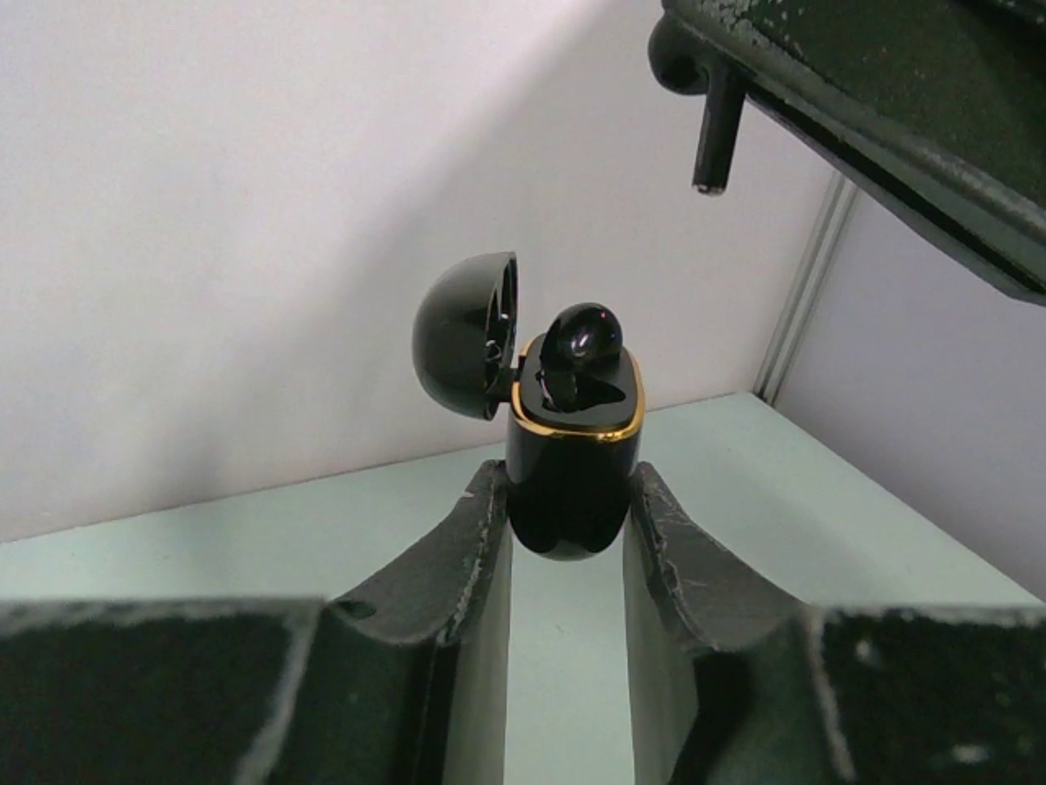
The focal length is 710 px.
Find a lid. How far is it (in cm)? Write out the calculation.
Position in the image: (466, 314)
Endpoints: (458, 412), (470, 259)
Size in the image = √((470 - 458)² + (412 - 259)²) = 153 px
True size ≈ 2.6 cm
Distance = focal length · true size / size in the image = 710 · 2.6 / 153 = 12.1 cm
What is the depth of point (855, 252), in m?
0.887
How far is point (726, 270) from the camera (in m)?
0.844
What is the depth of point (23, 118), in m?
0.407
